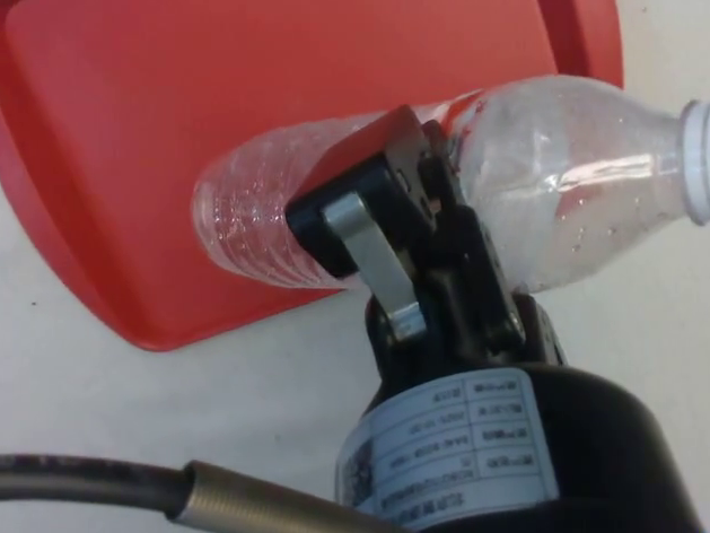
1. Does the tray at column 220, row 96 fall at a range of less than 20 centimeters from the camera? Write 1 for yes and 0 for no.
0
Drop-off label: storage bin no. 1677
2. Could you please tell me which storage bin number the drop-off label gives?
The label gives storage bin number 1677.
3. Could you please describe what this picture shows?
A black robotic gripper holds a clear plastic bottle with a white cap over a red tray on a pale surface.
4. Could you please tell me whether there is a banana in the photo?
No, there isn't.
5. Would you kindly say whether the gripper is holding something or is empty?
The gripper is closed around a bottle.
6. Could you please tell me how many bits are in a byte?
Eight bits
